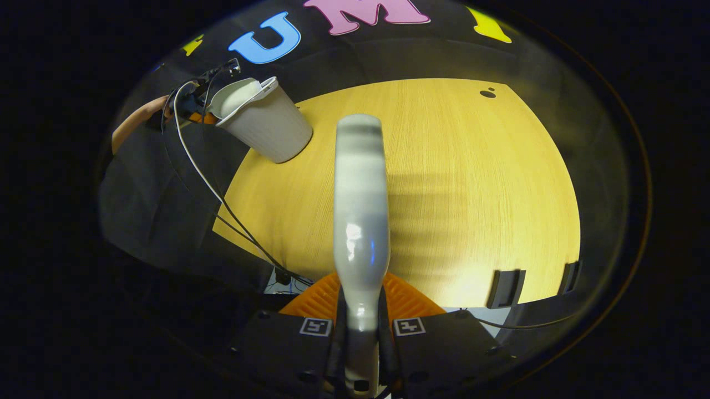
Query: Depth to the broom near (360,210), please. Measure in cm. Return JSON.
Result: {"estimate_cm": 10.1}
Query: Find which of the table near (471,182) and pixel (279,93) lies farther from the camera. Return JSON.
Result: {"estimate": "pixel (279,93)"}
Query: Which one is farther, camera-wise: pixel (342,192) or pixel (454,106)? Return JSON.
Result: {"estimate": "pixel (454,106)"}
Query: Depth estimate for pixel (286,135), please. Measure in cm. Return JSON.
Result: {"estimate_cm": 43.1}
